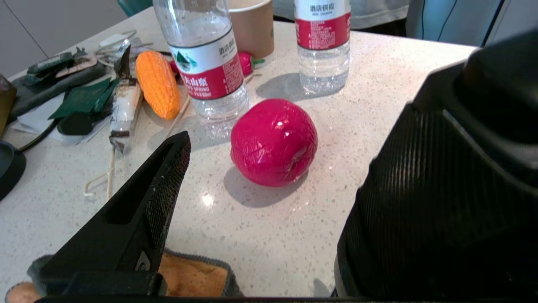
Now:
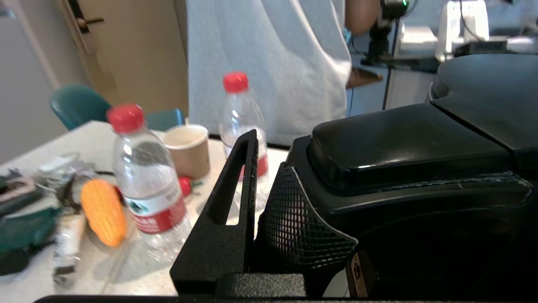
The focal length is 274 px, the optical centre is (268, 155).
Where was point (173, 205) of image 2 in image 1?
[227, 64]
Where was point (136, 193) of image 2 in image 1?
[183, 41]
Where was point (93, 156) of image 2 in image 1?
[151, 38]
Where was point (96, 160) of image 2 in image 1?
[153, 41]
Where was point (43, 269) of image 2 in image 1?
[105, 135]
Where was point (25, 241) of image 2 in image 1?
[87, 107]
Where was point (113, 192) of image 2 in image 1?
[166, 63]
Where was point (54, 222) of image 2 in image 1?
[112, 92]
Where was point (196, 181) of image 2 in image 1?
[257, 60]
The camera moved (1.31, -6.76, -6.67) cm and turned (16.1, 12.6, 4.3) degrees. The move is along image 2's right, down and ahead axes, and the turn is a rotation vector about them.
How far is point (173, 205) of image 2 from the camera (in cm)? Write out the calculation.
In image 1: (227, 64)
Lens distortion: small
With the camera's turn undone = (227, 64) rotated by (-16.1, -12.6, -4.3) degrees = (162, 147)
Shift in y = 147 − 205 = -58 px
Pixels from centre = 147 − 155 = -8 px
Depth = (focal length × move down − pixels from centre × move ahead) ÷ shift = (274 × (-6.76) − (-8) × (-6.67)) ÷ (-58) = (-1852.24 − 53.36) ÷ (-58) = -1905.6 ÷ (-58) = 32.9 cm
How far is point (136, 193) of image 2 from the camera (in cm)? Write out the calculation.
In image 1: (183, 41)
Lens distortion: small
With the camera's turn undone = (183, 41) rotated by (-16.1, -12.6, -4.3) degrees = (114, 126)
Shift in y = 126 − 193 = -67 px
Pixels from centre = 126 − 155 = -29 px
Depth = (focal length × move down − pixels from centre × move ahead) ÷ shift = (274 × (-6.76) − (-29) × (-6.67)) ÷ (-67) = (-1852.24 − 193.43) ÷ (-67) = -2045.67 ÷ (-67) = 30.5 cm
